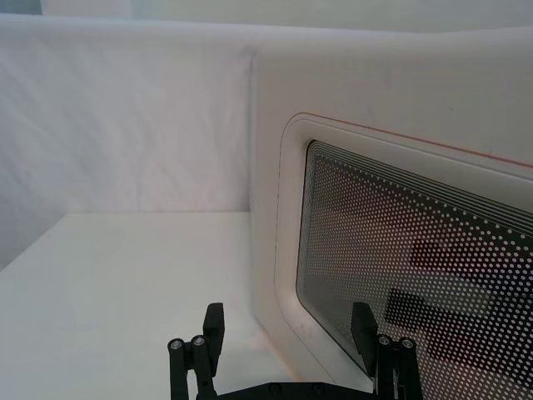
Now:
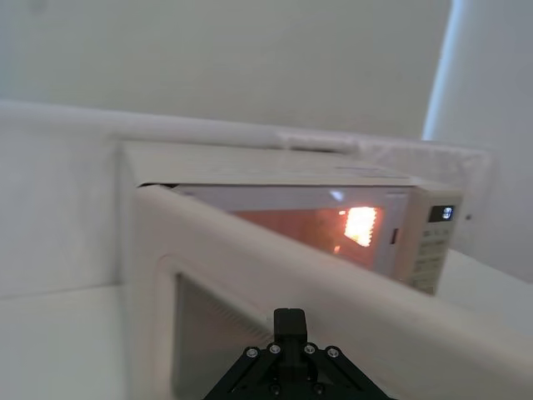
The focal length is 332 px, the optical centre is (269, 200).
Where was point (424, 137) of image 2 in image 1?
out of view
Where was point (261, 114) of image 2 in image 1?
[410, 29]
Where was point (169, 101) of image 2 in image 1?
[304, 18]
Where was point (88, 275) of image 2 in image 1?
[222, 198]
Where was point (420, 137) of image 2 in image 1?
out of view
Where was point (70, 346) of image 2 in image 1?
[202, 254]
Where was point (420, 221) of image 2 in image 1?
out of view
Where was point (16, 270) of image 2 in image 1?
[163, 186]
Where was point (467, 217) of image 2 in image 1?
out of view
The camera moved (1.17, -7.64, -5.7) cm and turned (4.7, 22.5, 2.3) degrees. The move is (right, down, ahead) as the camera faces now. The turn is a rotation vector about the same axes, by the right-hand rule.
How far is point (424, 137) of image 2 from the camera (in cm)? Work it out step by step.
Match in image 1: out of view, so can't triangulate
Depth by eye ≈ 107.8 cm
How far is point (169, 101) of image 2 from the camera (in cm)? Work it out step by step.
Match in image 1: (304, 18)
Lens distortion: small
Corrected for the turn = (304, 18) rotated by (-4.7, -22.5, -2.3) degrees = (165, 47)
Disparity in y = 47 - 101 = -54 px
Pixels from centre = 47 - 200 = -153 px
Depth = (focal length · move down - pixels from centre · move ahead) / disparity = (332 · (-7.64) - (-153) · (-5.7)) / (-54) = (-2536.48 - 872.1) / (-54) = -3408.58 / (-54) = 63.1 cm
